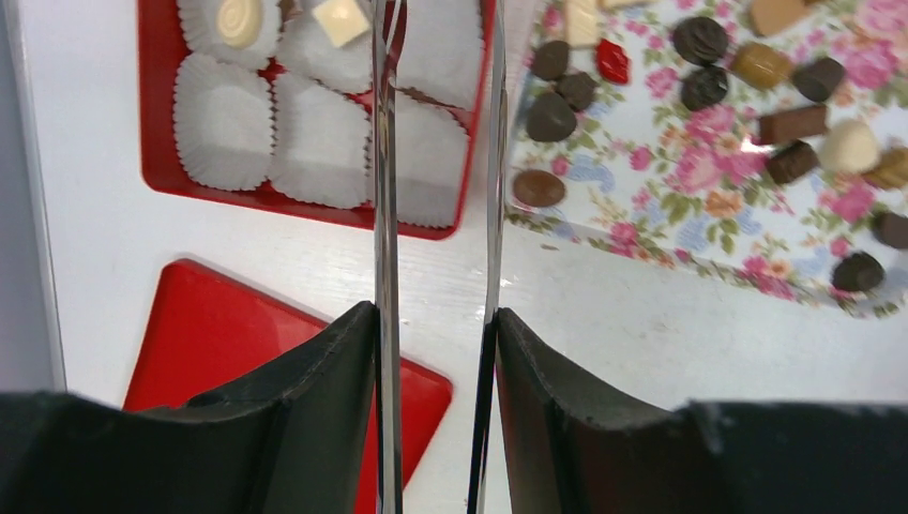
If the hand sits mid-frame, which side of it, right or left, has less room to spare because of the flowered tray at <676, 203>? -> Right.
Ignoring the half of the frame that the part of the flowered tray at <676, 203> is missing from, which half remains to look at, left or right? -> Right.
